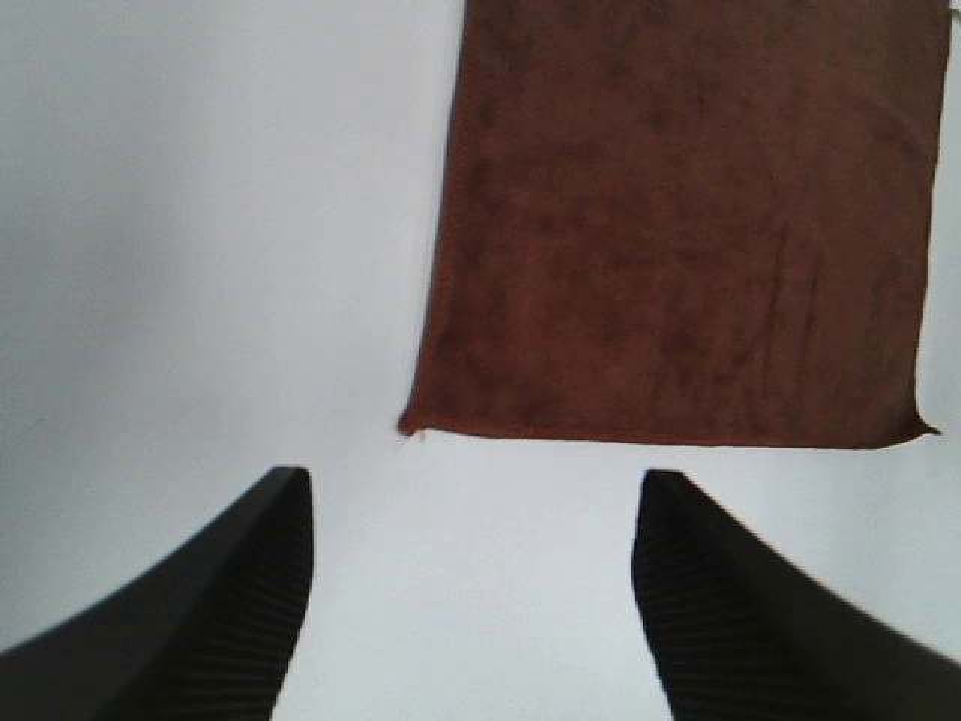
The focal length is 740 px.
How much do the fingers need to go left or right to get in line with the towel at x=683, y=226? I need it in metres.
It comes to 0.091 m to the right.

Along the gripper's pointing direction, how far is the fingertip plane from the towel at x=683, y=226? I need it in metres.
Close to 0.208 m.

